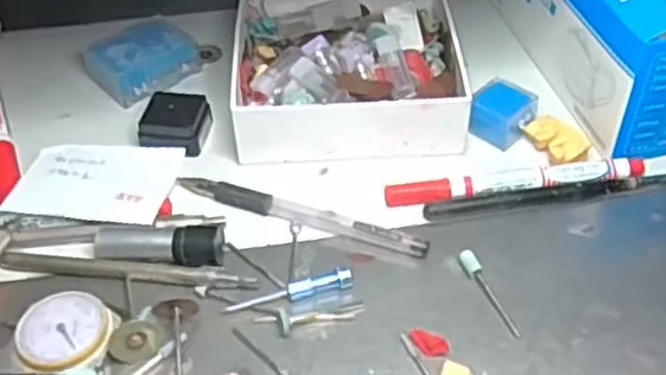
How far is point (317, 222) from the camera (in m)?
0.385
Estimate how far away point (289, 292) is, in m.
0.348
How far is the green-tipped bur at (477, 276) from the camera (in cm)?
35.1
